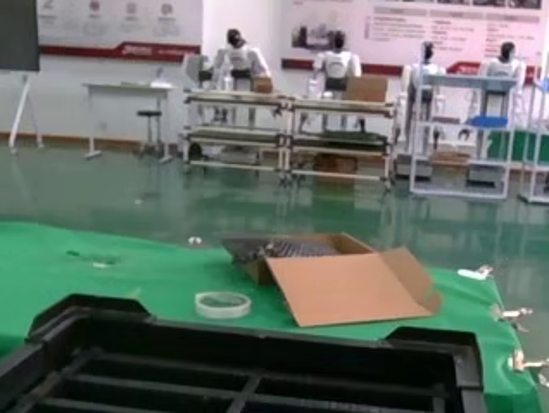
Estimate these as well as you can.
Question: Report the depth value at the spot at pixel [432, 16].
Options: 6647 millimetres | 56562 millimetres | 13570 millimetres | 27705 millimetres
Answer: 6647 millimetres

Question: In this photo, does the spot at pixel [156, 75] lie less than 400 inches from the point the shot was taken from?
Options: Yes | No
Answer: Yes

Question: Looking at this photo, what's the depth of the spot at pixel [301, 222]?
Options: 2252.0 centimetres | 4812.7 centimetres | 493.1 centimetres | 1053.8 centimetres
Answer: 493.1 centimetres

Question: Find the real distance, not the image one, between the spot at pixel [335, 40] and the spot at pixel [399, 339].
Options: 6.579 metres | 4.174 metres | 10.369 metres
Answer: 6.579 metres

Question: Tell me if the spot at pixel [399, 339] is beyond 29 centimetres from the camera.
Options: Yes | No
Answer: Yes

